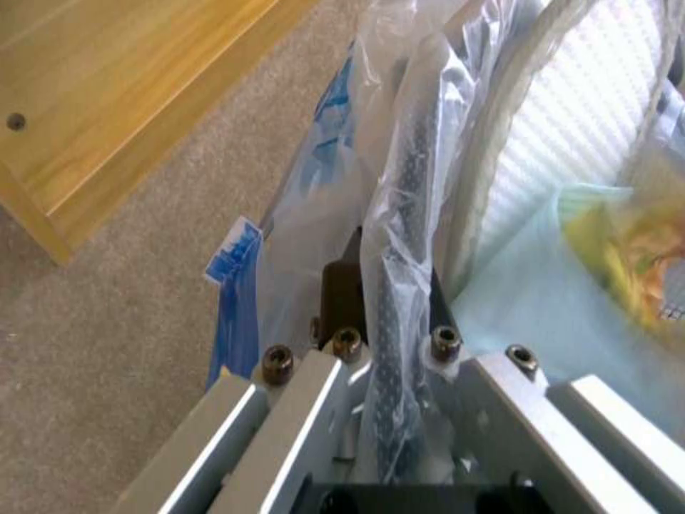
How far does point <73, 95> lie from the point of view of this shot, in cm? Maybe 35.9 cm.
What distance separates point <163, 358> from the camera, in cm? 41.1 cm from the camera.
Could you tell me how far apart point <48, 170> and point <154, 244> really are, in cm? roughly 12.4 cm
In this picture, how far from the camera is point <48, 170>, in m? Roughly 0.333 m.
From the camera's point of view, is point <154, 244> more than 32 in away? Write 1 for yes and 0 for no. 0
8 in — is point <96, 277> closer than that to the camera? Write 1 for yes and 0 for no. 0
